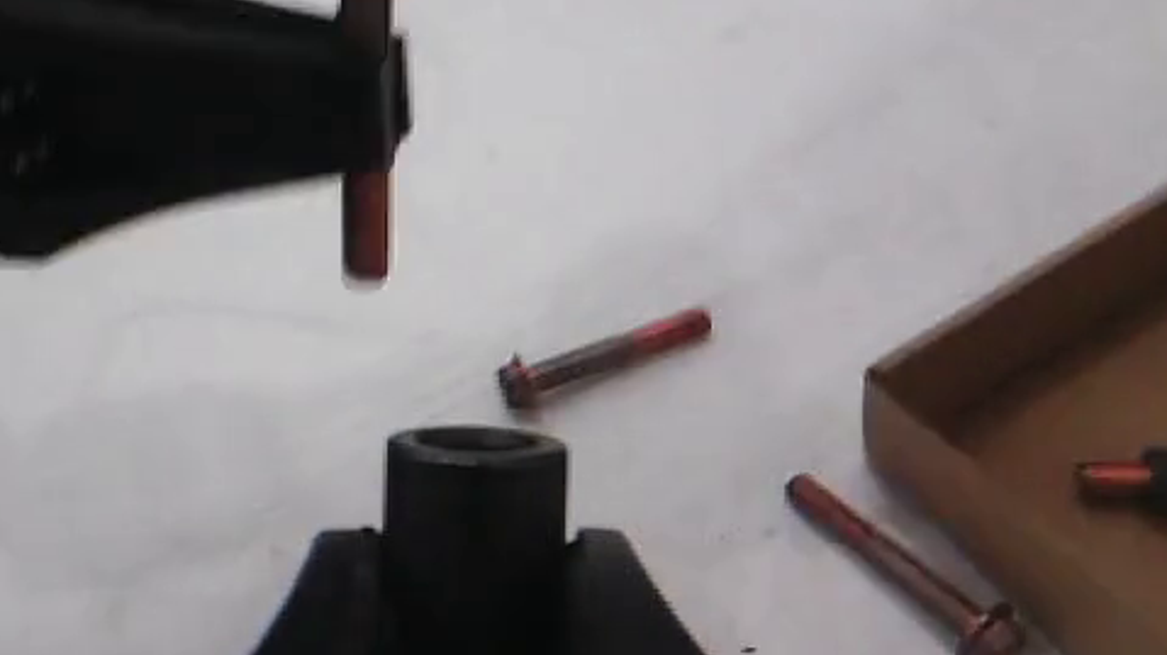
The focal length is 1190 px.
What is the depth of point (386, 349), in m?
0.427
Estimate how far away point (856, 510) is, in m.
0.346
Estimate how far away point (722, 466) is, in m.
0.365
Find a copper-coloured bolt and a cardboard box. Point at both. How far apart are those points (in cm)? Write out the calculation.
Copper-coloured bolt: at (527, 381), depth: about 39.2 cm
Cardboard box: at (1090, 361), depth: about 35.7 cm
Offset across the image: about 16.6 cm
Depth offset = 39.2 - 35.7 = 3.5 cm
Total distance = sqrt(offset across the image^2 + depth offset^2) = sqrt(16.6^2 + 3.5^2) = 17.0 cm
